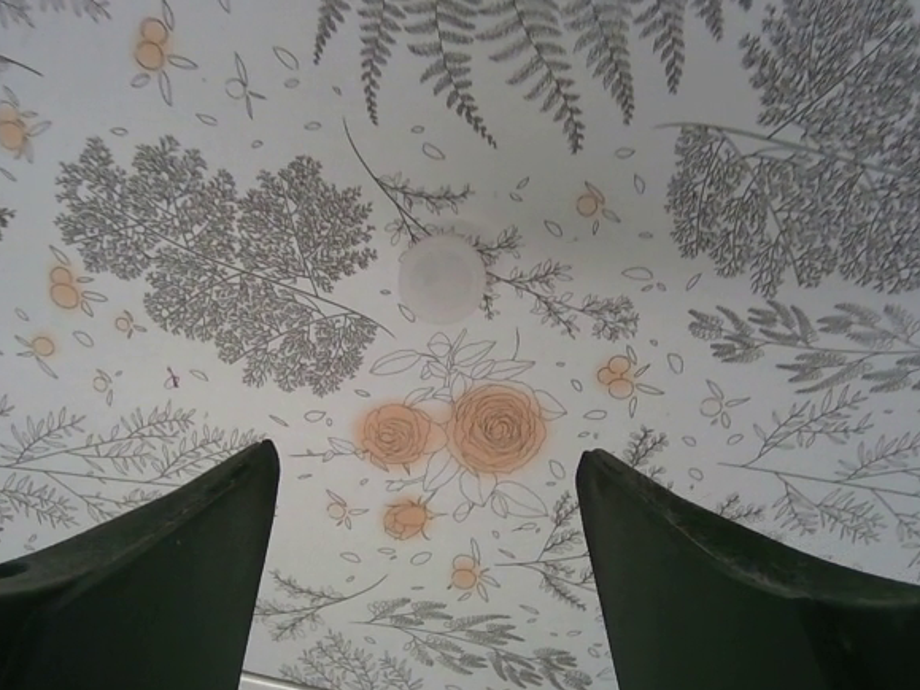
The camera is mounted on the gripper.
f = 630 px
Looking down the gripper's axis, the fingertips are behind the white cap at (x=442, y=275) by 10 cm.
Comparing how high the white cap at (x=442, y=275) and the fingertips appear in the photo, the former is higher.
